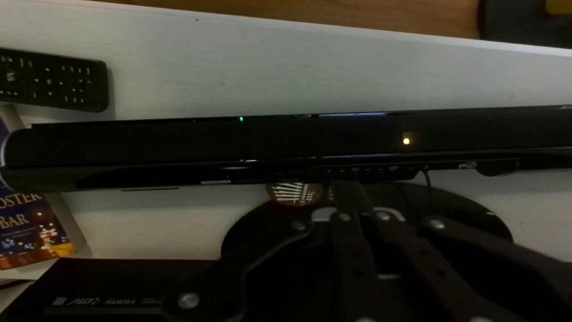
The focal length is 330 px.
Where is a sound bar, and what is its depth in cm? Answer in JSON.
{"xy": [157, 143], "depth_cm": 33.1}
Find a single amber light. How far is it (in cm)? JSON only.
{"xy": [406, 141], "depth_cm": 33.0}
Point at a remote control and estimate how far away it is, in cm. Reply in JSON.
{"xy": [53, 80], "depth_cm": 34.6}
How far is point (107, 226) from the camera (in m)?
0.437
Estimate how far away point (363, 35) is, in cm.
36.5
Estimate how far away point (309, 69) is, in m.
0.375
